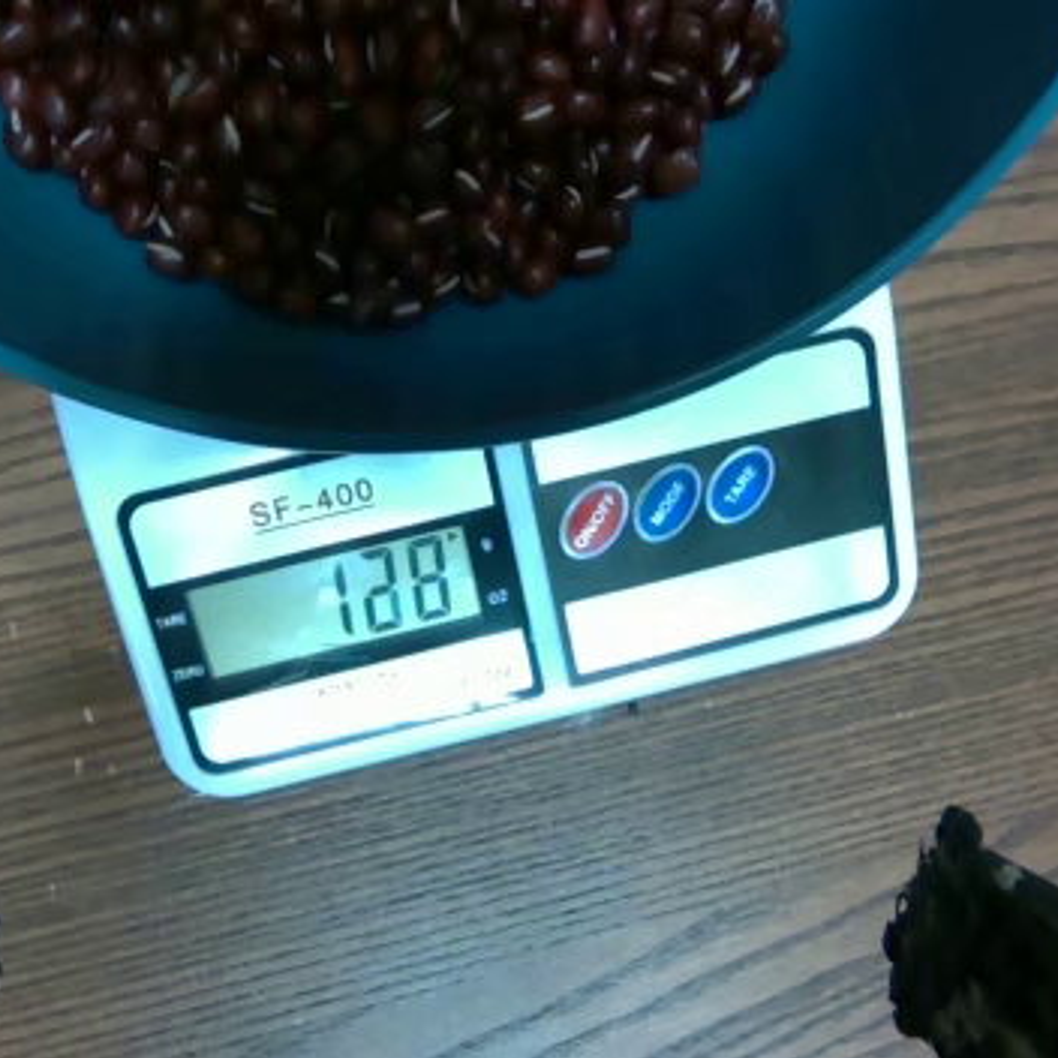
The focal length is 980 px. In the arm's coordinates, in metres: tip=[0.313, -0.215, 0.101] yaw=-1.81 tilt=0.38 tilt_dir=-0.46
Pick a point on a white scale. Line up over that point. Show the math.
White scale: pixel (383, 605)
Spot straight below the gripper: (416, 678)
Error right in the image: about -0.006 m
Error up in the image: about 0.014 m
Image right, in the arm's axes = (cos(yaw), sin(yaw)) = (cos(-1.81), sin(-1.81)) = (-0.237, -0.972)
Image up, in the arm's axes = (-sin(yaw), cos(yaw)) = (0.972, -0.237)
Move = error right * image right + error up * image up = -0.006 * (-0.237, -0.972) + 0.014 * (0.972, -0.237) = (0.015, 0.003) m
New position = tip + move = (0.313, -0.215) + (0.015, 0.003) = (0.328, -0.212) m
Length of the move = sqrt(0.015^2 + 0.003^2) = 0.015 m
Lined up before the move (within 0.02 m)? 0.015 < 0.02, so yes
